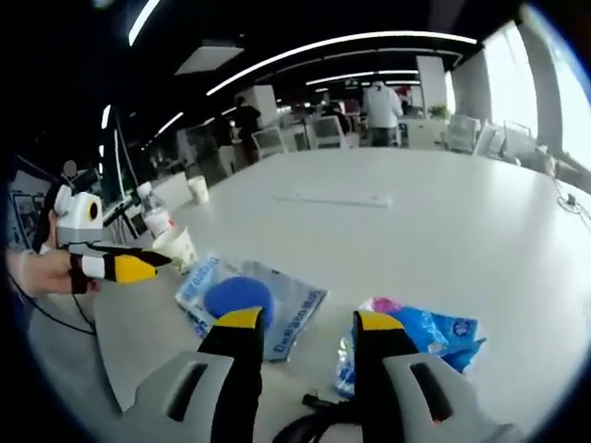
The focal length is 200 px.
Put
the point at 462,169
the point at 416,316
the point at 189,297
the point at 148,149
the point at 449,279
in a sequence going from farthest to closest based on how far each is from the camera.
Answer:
1. the point at 148,149
2. the point at 462,169
3. the point at 189,297
4. the point at 449,279
5. the point at 416,316

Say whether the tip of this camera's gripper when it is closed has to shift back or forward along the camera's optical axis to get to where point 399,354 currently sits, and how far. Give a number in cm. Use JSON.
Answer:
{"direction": "back", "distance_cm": 7.0}

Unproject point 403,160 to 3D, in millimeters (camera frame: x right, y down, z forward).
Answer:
(363, -243, 636)

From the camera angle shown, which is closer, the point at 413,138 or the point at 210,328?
the point at 210,328

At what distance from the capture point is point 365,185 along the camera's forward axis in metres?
0.49

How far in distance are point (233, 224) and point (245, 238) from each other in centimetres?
8.5

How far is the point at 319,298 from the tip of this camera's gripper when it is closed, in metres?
0.09

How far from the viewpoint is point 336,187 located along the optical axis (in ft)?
1.66

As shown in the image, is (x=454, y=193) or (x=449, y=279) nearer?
(x=449, y=279)

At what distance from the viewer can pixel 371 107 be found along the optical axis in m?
2.15

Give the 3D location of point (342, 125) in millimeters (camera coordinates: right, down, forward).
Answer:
(500, -1357, 2396)

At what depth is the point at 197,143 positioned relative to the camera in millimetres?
4239

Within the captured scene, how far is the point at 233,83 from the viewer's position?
4.05m

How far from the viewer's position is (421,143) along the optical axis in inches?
91.48

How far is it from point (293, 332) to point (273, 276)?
95mm

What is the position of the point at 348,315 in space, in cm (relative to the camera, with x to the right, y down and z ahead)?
(4.8, 10.1, 20.0)

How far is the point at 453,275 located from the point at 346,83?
3.42 m

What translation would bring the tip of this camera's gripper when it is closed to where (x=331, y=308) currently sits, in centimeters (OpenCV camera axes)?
(1.9, 4.2, 8.5)

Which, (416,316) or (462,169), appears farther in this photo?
(462,169)

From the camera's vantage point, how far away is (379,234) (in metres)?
0.31

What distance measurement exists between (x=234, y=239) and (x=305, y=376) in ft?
1.00

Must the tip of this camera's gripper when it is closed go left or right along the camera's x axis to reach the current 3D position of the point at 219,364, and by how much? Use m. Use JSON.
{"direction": "left", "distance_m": 0.042}

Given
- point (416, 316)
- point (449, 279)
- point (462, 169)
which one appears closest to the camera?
point (416, 316)

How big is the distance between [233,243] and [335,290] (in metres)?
0.23

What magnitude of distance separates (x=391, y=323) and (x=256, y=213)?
0.42m

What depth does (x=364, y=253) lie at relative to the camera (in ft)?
0.92

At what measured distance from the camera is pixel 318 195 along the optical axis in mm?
489
